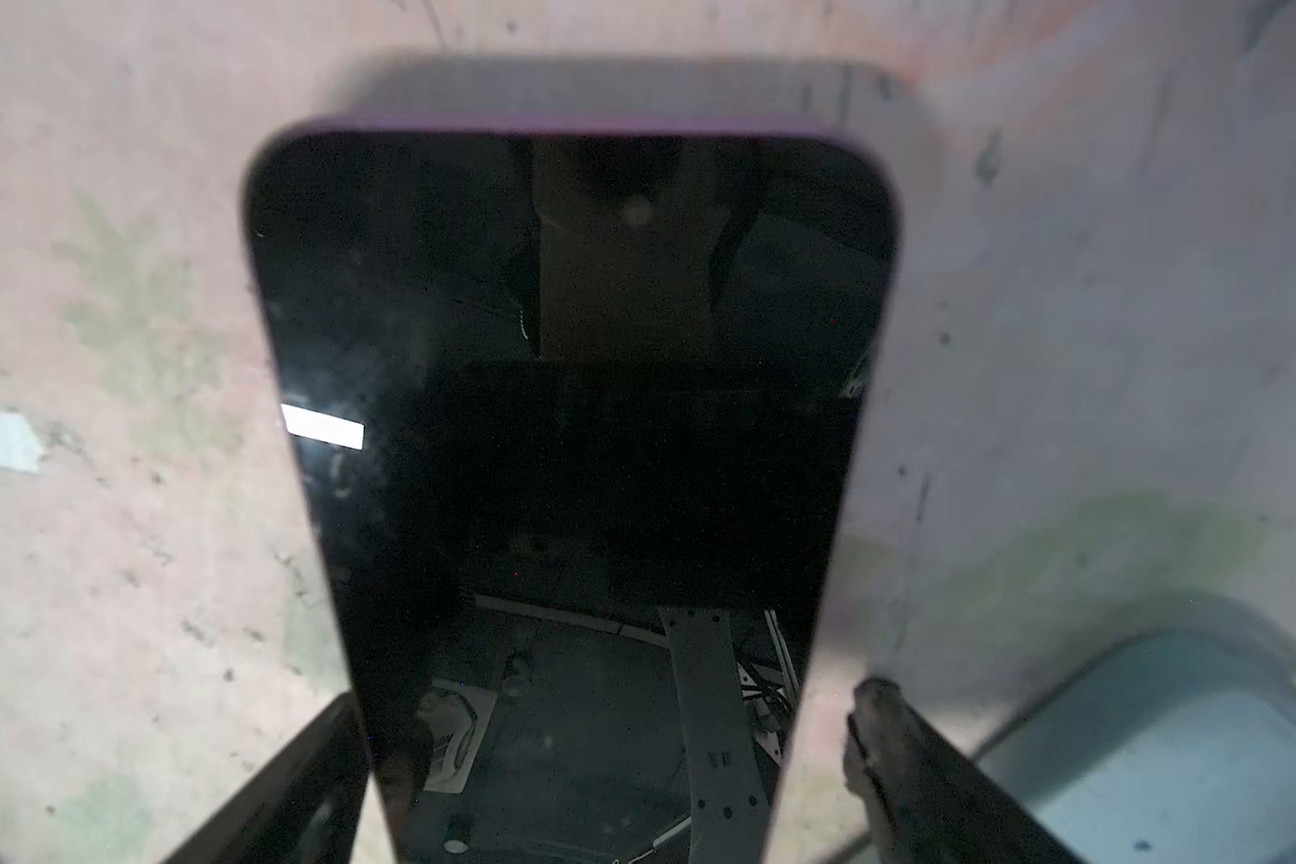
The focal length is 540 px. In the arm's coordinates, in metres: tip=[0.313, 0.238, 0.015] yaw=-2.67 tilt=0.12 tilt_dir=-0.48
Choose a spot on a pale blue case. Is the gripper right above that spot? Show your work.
Pale blue case: at (1186, 735)
Where the gripper would land: (596, 716)
Gap right in the picture ~ 0.102 m
Gap up in the picture ~ 0.000 m
Picture right, in the arm's axes = (cos(yaw), sin(yaw)) = (cos(-2.67), sin(-2.67)) = (-0.891, -0.454)
Picture up, in the arm's axes = (-sin(yaw), cos(yaw)) = (0.454, -0.891)
Move = gap right * picture right + gap up * picture up = 0.102 * (-0.891, -0.454) + 0.000 * (0.454, -0.891) = (-0.091, -0.046) m
New position = tip + move = (0.313, 0.238) + (-0.091, -0.046) = (0.222, 0.192) m
Length of the move = sqrt((-0.091)**2 + (-0.046)**2) = 0.102 m
Lined up (within 0.02 m)? 0.102 >= 0.02, so no
